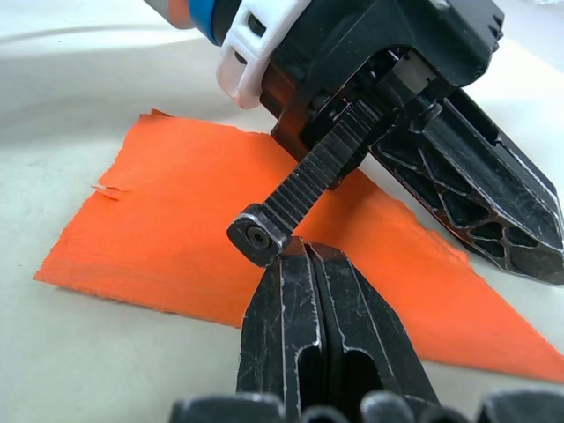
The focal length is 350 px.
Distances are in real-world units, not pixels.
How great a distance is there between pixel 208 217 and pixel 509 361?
9.6cm

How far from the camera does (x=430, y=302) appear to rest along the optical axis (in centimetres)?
10.6

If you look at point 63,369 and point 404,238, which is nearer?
point 63,369

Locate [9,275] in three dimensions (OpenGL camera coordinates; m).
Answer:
(-0.071, -0.017, -0.088)

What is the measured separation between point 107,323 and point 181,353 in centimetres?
2.0

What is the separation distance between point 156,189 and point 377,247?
0.244ft

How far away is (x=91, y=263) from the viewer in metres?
0.093

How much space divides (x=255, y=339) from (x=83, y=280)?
0.055 meters

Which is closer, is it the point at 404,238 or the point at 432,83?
the point at 432,83

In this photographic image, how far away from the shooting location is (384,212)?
0.118 m

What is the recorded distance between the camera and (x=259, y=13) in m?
0.085

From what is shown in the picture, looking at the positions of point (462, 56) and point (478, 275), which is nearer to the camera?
point (462, 56)

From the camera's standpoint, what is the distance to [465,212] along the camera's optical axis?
0.100 metres

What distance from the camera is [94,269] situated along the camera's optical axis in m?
0.092

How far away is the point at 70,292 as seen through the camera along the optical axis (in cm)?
8.9

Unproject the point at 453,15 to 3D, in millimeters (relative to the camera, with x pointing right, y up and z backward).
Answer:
(37, 42, -74)

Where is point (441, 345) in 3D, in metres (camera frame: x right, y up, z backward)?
(0.045, -0.039, -0.098)

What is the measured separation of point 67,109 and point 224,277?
90 mm

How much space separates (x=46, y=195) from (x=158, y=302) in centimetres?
5.0

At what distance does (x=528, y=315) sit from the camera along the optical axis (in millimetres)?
102

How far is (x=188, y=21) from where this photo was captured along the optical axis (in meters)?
0.109
